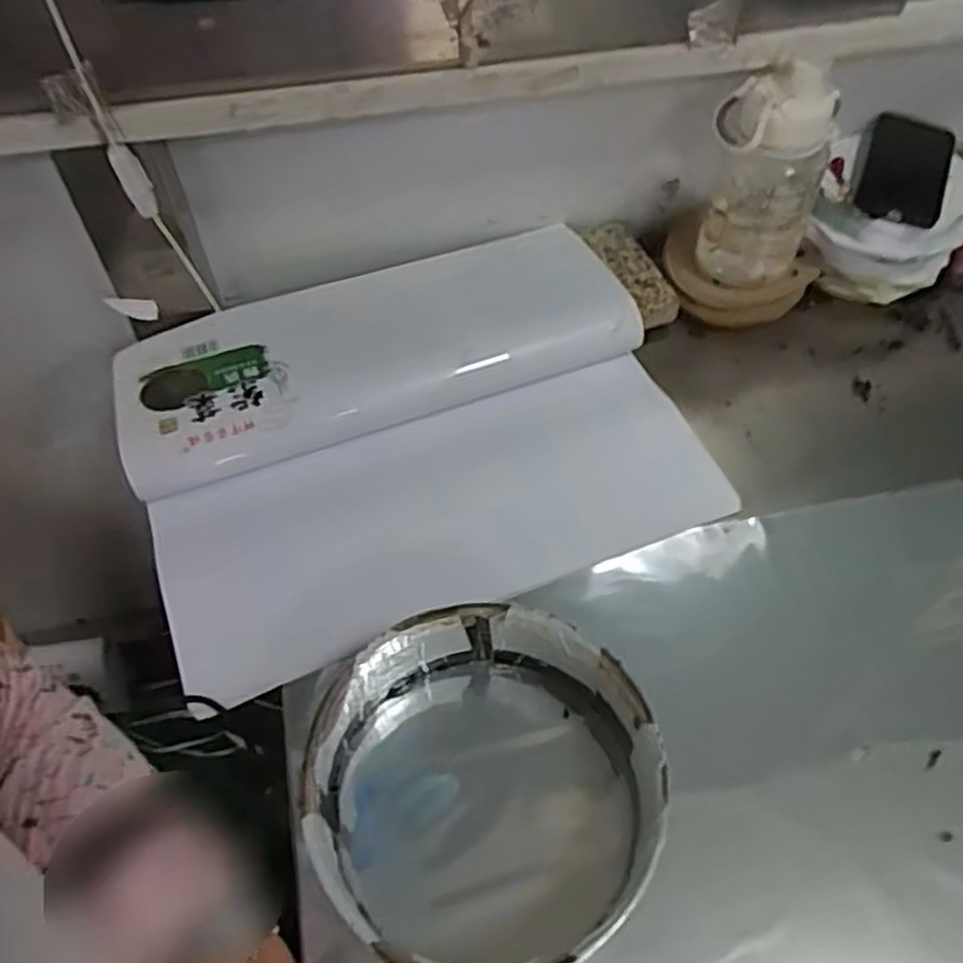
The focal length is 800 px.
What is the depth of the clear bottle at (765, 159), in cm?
70.0
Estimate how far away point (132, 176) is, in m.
0.601
